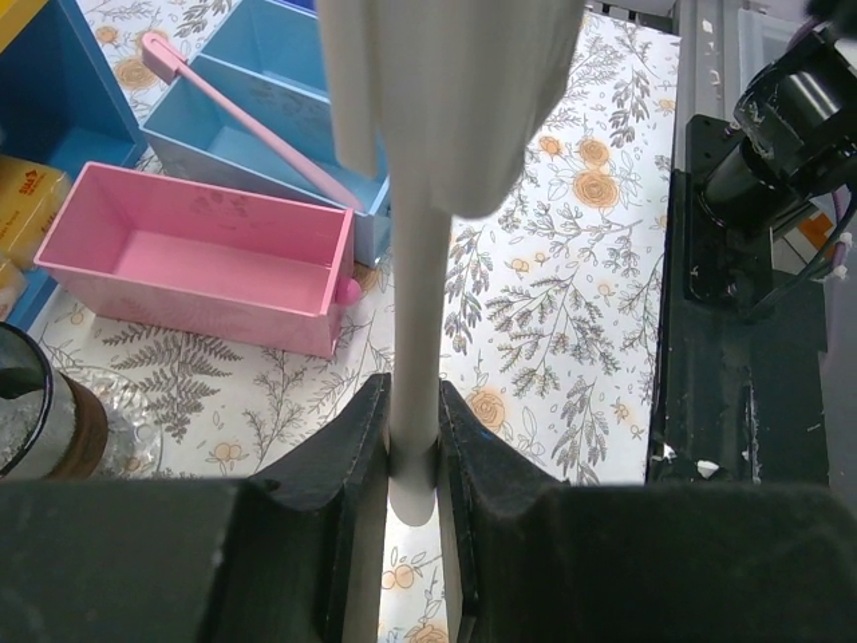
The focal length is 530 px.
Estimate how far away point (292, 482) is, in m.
0.076
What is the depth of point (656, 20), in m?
0.576
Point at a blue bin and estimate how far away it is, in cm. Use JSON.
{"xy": [263, 59], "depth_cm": 44.0}
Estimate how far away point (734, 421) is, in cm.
37.2
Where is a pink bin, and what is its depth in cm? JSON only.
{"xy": [230, 264], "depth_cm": 37.5}
